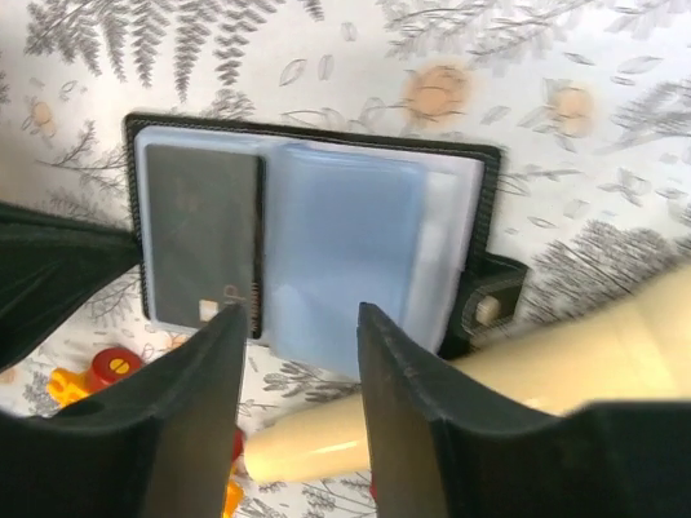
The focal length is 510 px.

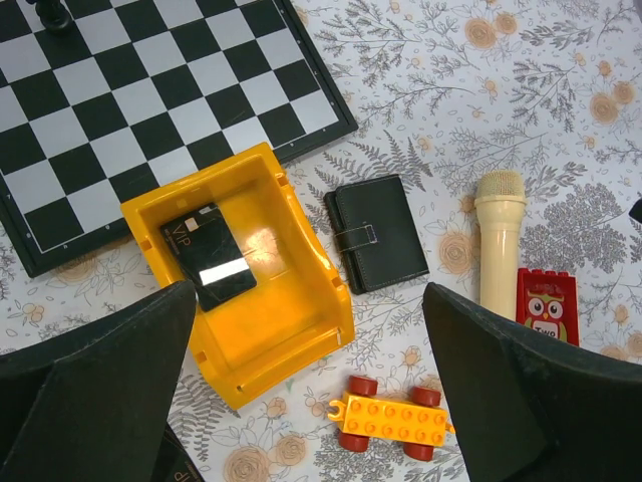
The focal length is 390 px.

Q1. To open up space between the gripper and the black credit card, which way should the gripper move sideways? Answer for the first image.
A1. right

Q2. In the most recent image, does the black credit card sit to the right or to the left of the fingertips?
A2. left

